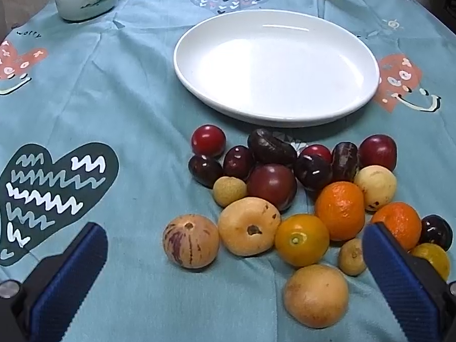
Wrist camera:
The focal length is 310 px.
deeper of the white oval plate and the tan fruit at pixel (x=249, y=223):
white oval plate
grip width for the tan fruit at pixel (x=249, y=223) (meters):
0.045
3D distance between the white oval plate at pixel (x=277, y=67) and the tan fruit at pixel (x=249, y=223) (meters):
0.239
